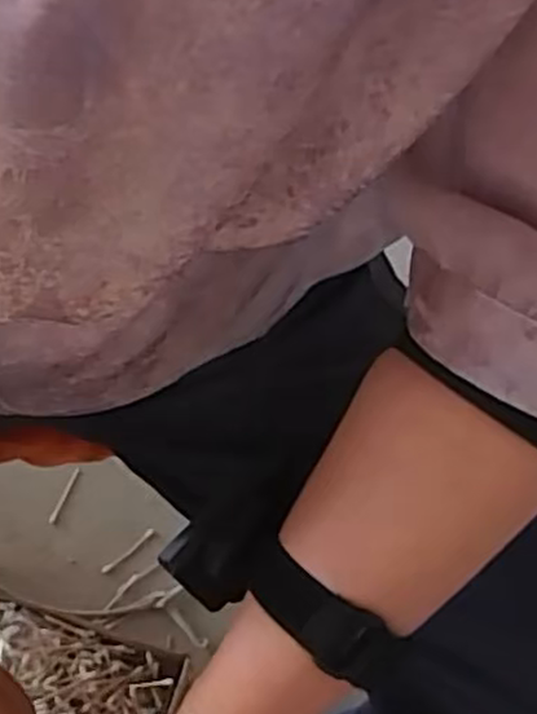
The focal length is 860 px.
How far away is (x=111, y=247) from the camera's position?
252 millimetres

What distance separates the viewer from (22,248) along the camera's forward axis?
243 mm

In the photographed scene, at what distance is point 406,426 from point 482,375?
0.102 feet

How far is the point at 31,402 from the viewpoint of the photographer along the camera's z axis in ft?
1.229

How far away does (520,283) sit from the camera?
27.8cm

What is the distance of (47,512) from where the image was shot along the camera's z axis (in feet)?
2.952

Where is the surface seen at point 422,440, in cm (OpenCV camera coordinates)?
(5.1, 3.0, 29.7)

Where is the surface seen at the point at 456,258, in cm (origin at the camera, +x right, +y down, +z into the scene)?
(5.8, -2.9, 29.0)

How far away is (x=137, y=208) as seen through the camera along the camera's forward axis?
24.4 centimetres

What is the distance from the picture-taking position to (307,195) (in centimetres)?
27.6

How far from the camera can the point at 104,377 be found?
367 mm

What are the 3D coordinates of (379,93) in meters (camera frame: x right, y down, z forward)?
(0.028, -0.068, 0.253)

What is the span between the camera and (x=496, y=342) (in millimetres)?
284
